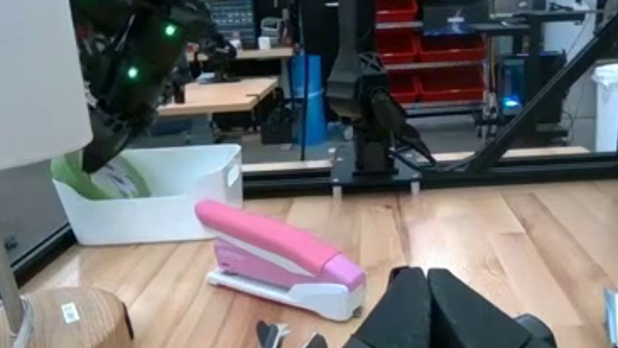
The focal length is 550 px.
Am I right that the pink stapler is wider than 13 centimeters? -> no
